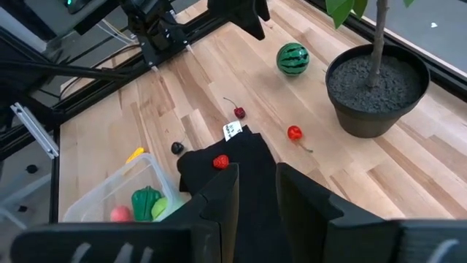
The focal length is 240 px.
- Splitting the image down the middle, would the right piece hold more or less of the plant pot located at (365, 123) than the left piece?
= more
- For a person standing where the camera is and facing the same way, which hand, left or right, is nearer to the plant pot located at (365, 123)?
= right
